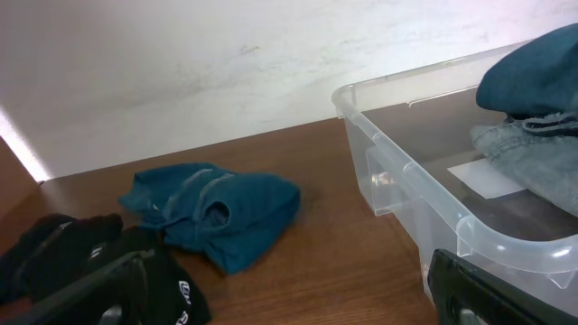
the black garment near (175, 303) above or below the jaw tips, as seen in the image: Below.
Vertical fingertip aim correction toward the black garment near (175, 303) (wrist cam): Down.
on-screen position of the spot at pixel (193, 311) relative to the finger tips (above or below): Below.
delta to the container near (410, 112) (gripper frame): Right by 0.151m / down by 0.032m / forward by 0.289m.
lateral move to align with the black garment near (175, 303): Left by 0.100m.
